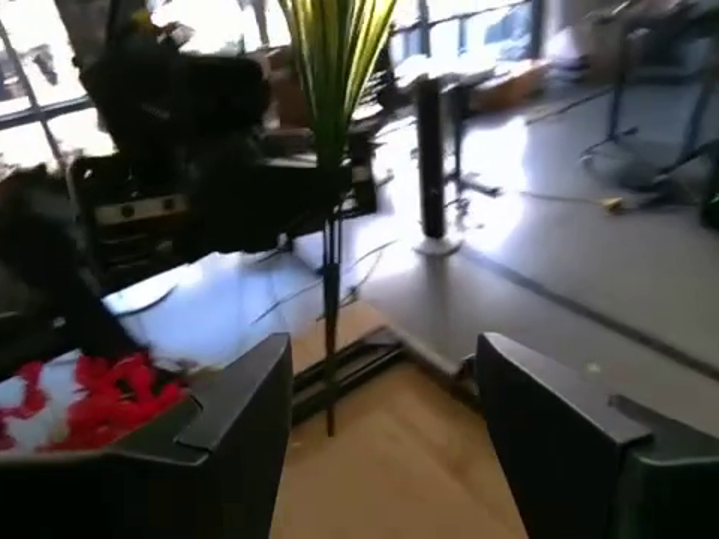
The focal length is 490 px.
[request] Could you work out the distance between point [611, 283] and point [267, 204]? Give it in metres.
[reply] around 2.46 meters
[request] camera to point [456, 217] distance pls
Give it in metres.
[reply] around 3.11 meters
[request] Tell me the distance from the viewpoint to point [396, 470]. Give it in metres.
[reply] around 0.64 meters
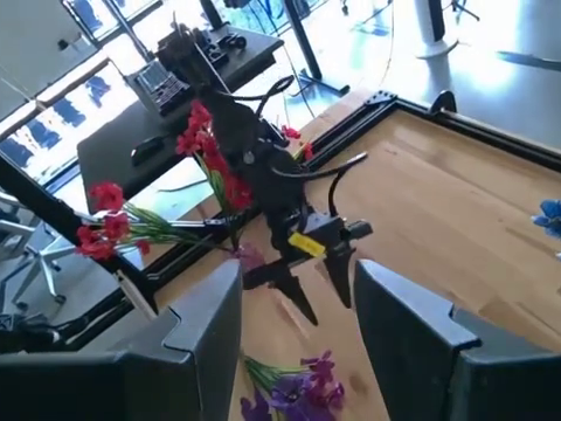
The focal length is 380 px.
[request] Could you work out the distance between point [344, 394] and point [163, 99]? Give it in metres.
[reply] around 0.95 meters
[request] camera to point [290, 275] distance pls
Give it in metres.
[reply] around 0.47 meters
[request] Tell me the distance from the viewpoint to point [163, 99]. Give it in metres.
[reply] around 1.13 meters
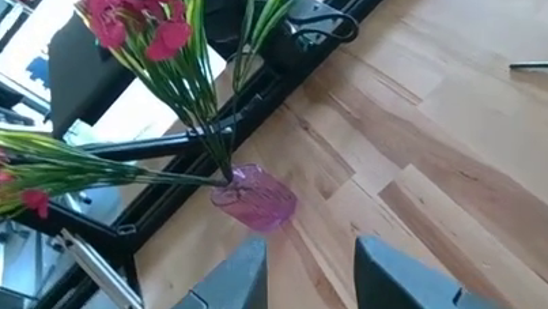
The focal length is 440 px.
[request] Could you work out the distance between point [127, 142] and point [453, 128]? Give it in metres.
[reply] around 0.38 meters
[request] camera to point [456, 211] distance pls
Give it in metres.
[reply] around 0.37 meters
[request] Tell me the distance from the viewpoint to point [327, 234]. Give it in metres.
[reply] around 0.44 meters
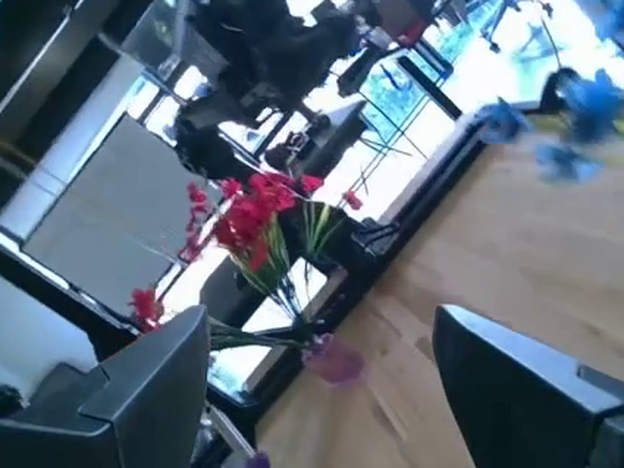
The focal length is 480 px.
[request] Could you work out the distance between point [53, 197] and point [185, 201]? Give it in metres.
[reply] around 0.98 meters
[request] camera to point [53, 197] distance pls
Give it in metres.
[reply] around 3.35 meters
[request] Tell me the distance from the viewpoint to point [185, 201]. Give it in metres.
[reply] around 3.34 meters
